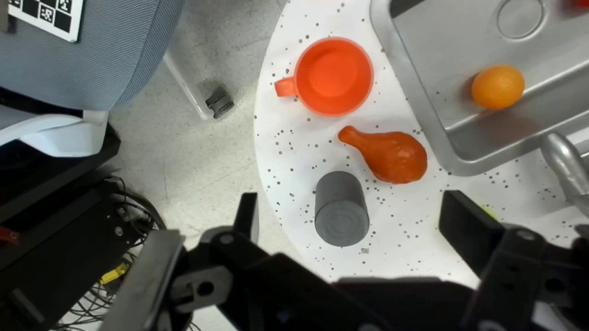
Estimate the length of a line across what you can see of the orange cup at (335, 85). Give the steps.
Real size ≈ 5.8 cm
Edge pixels: (302, 54), (358, 107)
Size in the image = √((358 - 302)² + (107 - 54)²) = 77 px
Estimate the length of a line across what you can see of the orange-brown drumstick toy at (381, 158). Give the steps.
Real size ≈ 4.0 cm
Edge pixels: (379, 179), (384, 133)
Size in the image = √((384 - 379)² + (179 - 133)²) = 46 px
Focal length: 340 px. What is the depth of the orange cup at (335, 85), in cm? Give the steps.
Depth = focal length · real size / size in the image = 340 · 5.8 / 77 = 25.6 cm
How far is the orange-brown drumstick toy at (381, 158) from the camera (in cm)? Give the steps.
Depth = focal length · real size / size in the image = 340 · 4.0 / 46 = 29.6 cm
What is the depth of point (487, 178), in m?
0.30
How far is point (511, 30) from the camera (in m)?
0.30
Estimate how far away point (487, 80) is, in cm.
30.2
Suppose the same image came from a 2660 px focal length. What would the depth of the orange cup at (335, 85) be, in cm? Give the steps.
Depth = focal length · real size / size in the image = 2660 · 5.8 / 77 = 200.4 cm
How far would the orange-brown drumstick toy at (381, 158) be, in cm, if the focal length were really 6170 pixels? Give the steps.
Depth = focal length · real size / size in the image = 6170 · 4.0 / 46 = 536.5 cm
